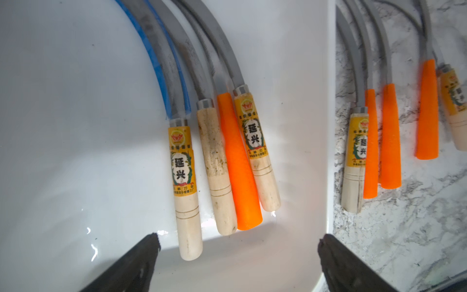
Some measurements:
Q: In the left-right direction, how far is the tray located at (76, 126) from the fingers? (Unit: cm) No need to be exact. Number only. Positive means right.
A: -14
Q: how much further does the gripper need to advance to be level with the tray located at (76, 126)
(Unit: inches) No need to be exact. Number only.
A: 3
